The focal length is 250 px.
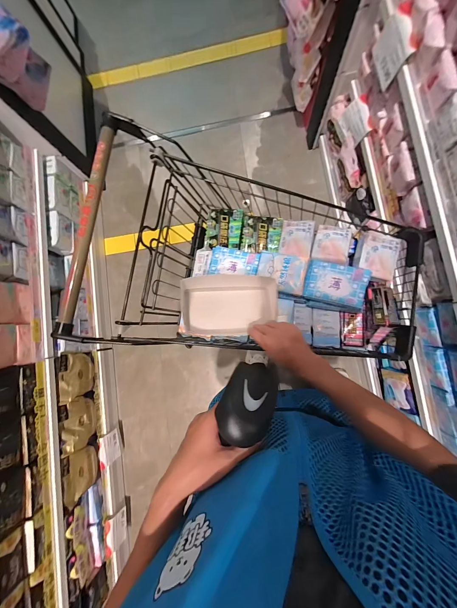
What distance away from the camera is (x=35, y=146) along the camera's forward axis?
1.12 metres

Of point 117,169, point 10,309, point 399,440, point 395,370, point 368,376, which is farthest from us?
point 117,169

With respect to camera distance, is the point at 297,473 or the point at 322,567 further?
the point at 297,473

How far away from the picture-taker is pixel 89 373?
47.69 inches

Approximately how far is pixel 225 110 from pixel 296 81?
48.4cm

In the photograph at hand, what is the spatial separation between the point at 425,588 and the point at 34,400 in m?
1.20

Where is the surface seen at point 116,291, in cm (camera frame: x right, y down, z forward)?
(-69.6, -8.0, 153.9)

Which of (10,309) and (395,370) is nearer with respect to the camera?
(10,309)

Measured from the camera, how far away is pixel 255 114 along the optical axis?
153.3cm

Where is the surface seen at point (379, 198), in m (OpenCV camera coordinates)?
(0.571, -0.400, 0.937)

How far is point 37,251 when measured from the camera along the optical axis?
1.07 metres

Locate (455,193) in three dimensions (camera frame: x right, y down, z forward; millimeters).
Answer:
(566, -275, 618)

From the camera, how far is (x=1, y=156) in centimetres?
97.2

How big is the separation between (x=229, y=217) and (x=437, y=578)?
700 mm

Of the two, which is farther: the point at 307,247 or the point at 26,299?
the point at 26,299

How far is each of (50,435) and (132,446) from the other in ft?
1.72

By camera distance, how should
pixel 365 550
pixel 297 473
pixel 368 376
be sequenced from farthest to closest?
pixel 368 376, pixel 297 473, pixel 365 550

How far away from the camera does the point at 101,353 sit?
4.391 ft

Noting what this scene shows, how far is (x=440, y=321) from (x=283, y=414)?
0.70 metres

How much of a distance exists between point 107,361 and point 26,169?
3.190 feet

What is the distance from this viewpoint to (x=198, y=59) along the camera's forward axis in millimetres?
1567

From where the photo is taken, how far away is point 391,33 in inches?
28.10

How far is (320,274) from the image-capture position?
583 millimetres
